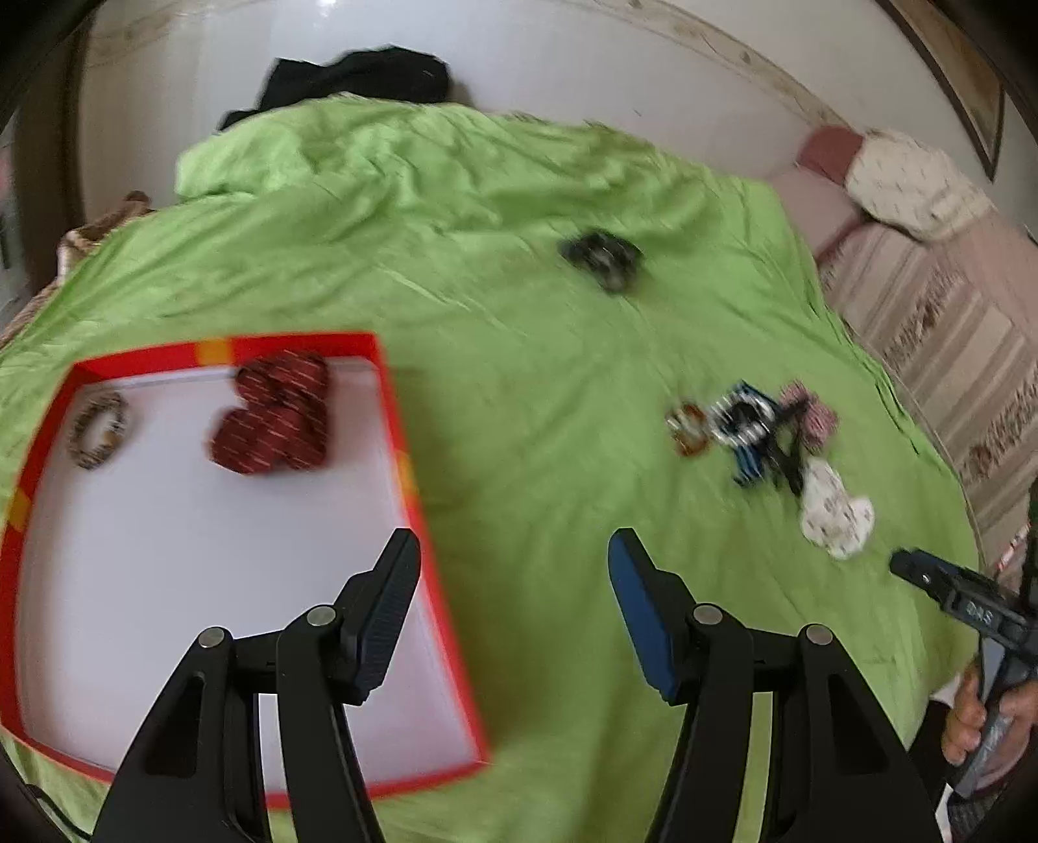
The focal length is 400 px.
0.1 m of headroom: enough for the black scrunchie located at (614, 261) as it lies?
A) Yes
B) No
A)

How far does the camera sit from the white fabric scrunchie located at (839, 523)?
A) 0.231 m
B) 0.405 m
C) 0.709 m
A)

